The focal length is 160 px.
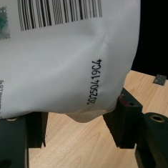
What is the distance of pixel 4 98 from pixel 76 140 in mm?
177

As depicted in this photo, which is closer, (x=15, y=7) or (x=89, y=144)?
(x=15, y=7)

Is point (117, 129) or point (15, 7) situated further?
point (117, 129)

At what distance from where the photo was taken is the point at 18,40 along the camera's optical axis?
0.059 meters

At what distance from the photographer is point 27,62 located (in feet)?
0.192

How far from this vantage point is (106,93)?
0.225ft

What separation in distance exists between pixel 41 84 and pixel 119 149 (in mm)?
186

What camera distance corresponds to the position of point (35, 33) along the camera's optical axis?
0.059 m

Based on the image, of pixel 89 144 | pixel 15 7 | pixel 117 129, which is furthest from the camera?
pixel 89 144

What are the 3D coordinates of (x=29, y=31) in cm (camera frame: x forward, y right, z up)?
(5.9, -2.1, 2.1)

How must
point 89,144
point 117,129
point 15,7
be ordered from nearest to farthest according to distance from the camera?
point 15,7, point 117,129, point 89,144

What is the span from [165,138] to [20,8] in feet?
0.239

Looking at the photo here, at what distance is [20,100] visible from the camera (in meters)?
0.057

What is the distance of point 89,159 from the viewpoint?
19.5 cm

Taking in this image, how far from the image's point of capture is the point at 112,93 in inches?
2.79

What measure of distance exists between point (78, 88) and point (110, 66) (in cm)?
1.5

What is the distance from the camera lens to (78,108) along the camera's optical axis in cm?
6.9

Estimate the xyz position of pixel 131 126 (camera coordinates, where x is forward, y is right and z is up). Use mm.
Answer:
(77, 22, -20)

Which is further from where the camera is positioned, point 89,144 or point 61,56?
point 89,144

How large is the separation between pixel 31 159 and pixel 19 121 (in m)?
0.152

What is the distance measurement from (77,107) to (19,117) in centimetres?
2.5

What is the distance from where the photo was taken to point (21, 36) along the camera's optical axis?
59 millimetres

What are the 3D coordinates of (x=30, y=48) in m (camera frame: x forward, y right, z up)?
(0.059, -0.021, 0.014)
